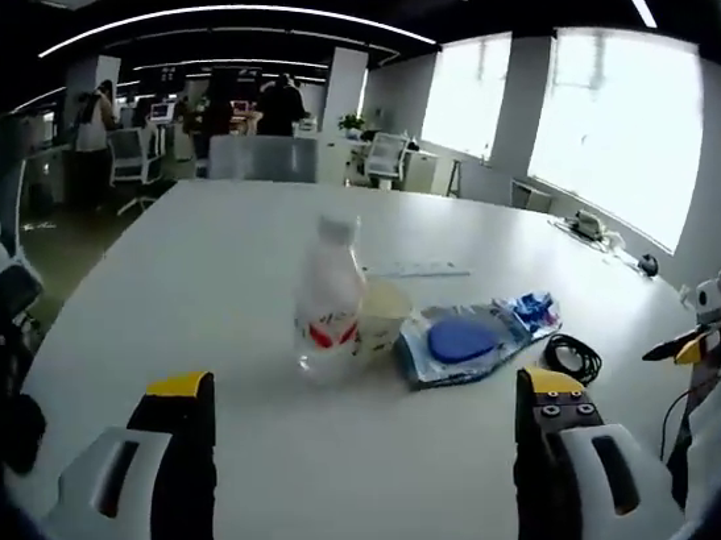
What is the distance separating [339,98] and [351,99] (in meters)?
0.25

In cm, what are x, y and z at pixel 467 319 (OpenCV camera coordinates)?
(15.9, 7.5, 39.2)

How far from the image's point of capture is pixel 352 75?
4.68m

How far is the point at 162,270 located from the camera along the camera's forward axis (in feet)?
1.22

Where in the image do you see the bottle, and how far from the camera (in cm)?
(328, 298), 23.3 cm

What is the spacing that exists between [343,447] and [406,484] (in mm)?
66

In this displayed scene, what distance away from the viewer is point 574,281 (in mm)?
617

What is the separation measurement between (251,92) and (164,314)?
3140mm

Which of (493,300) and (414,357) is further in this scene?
(493,300)

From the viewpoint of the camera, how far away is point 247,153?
35.96 inches

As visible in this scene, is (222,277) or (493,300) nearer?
(222,277)

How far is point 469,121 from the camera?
10.289 ft

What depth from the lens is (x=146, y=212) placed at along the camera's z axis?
0.54m

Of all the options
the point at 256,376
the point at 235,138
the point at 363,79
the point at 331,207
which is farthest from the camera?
the point at 363,79

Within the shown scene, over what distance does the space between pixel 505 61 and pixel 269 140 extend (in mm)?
3256

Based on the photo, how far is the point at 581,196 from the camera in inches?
73.11

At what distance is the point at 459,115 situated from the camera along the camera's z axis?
3296 millimetres

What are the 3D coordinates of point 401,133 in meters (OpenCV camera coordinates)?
(0.758, -2.532, 4.719)
